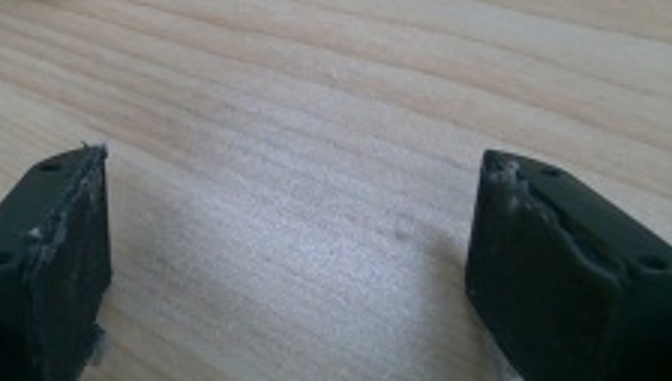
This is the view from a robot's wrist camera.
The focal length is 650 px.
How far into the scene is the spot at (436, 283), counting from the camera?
11.1 centimeters

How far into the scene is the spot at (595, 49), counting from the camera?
13.7 centimeters

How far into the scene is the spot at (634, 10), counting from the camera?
14.3 centimeters

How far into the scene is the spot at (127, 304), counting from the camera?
10.2 centimeters

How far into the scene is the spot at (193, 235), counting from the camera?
10.9 centimeters

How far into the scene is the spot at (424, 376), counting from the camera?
10.4 centimeters

